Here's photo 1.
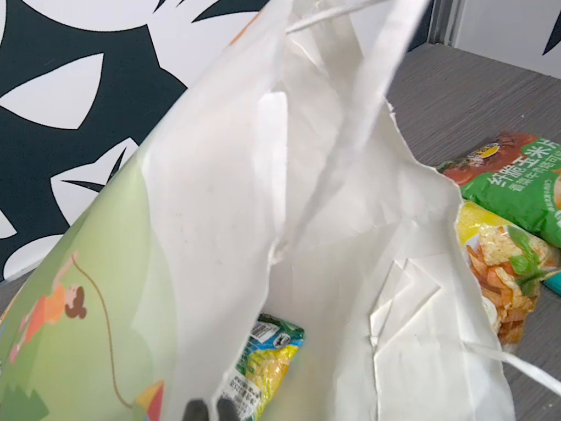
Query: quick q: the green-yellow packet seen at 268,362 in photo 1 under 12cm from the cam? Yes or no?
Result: no
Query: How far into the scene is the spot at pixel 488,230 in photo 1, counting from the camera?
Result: 33.4cm
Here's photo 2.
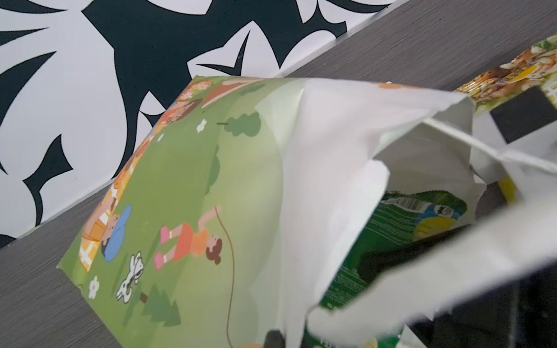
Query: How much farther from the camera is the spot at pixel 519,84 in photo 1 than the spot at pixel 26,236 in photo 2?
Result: 10.3cm
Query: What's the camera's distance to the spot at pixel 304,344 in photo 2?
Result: 8.4cm
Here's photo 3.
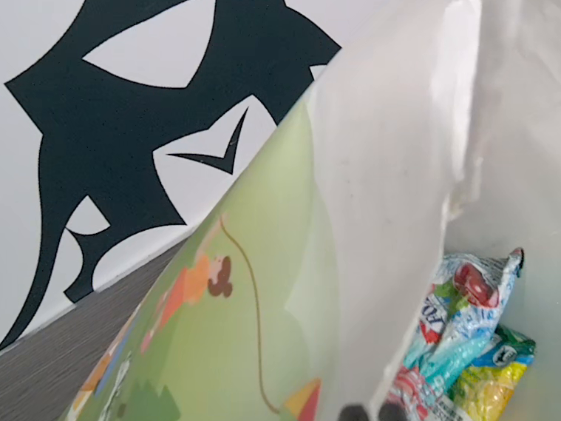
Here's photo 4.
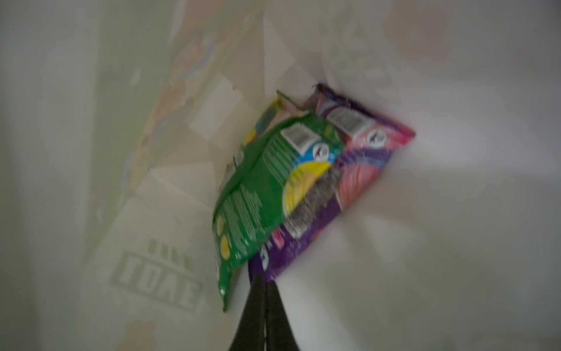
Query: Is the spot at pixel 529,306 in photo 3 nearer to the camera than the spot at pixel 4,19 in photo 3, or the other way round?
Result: the spot at pixel 529,306 in photo 3
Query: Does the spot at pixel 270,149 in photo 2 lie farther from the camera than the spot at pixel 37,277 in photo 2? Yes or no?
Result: no
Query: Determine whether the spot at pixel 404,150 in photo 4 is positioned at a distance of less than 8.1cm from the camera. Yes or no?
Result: no
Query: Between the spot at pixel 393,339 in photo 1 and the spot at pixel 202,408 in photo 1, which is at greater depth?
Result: the spot at pixel 393,339 in photo 1
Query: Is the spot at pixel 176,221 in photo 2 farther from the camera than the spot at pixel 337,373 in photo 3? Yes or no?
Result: yes
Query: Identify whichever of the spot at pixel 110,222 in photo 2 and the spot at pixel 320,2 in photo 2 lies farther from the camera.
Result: the spot at pixel 320,2 in photo 2
